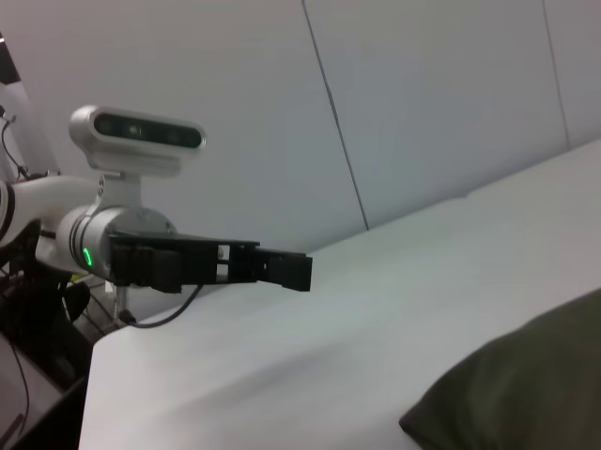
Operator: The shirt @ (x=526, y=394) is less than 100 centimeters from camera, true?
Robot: Yes.
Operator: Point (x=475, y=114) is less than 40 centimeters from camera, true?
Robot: No.
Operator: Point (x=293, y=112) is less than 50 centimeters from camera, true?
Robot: No.
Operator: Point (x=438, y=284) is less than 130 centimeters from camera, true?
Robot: Yes.
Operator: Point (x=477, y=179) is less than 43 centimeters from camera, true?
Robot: No.
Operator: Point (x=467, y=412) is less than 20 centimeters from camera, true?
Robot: No.
